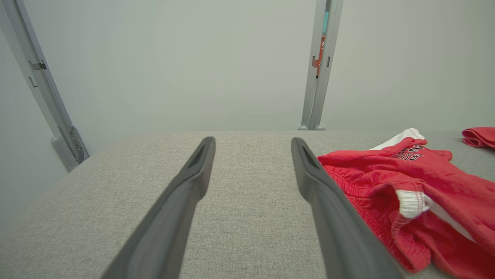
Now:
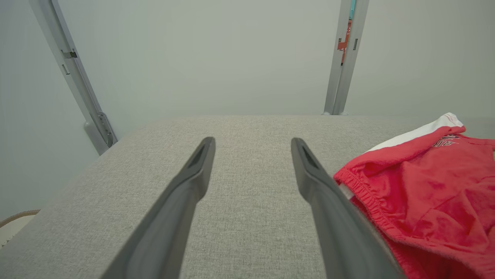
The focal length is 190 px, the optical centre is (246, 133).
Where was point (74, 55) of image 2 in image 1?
[43, 67]
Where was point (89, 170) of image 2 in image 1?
[50, 193]
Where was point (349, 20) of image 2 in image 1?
[323, 35]
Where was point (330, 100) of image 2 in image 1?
[307, 113]
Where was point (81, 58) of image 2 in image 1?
[50, 70]
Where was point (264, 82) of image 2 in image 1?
[242, 96]
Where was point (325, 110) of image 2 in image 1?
[302, 123]
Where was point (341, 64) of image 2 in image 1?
[316, 77]
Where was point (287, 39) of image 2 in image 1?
[263, 55]
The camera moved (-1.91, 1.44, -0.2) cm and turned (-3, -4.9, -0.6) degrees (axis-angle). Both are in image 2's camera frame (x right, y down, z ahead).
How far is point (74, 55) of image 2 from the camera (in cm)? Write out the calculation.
Same point in image 1: (43, 67)
Lens distortion: too large to triangulate
Depth ≈ 70.5 cm
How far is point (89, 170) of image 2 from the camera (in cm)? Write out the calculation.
Same point in image 1: (50, 193)
Lens distortion: too large to triangulate
Depth ≈ 32.4 cm
